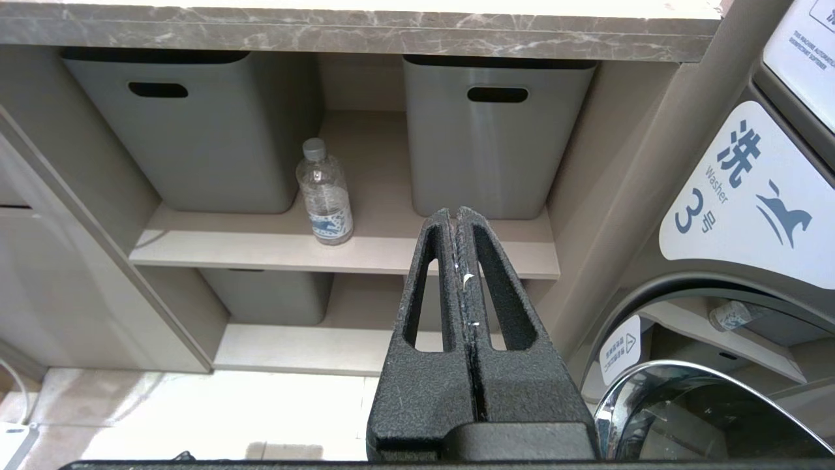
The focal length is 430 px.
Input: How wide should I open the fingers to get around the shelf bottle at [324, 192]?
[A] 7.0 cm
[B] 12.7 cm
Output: A
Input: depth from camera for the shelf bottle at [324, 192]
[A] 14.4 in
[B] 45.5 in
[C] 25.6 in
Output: C
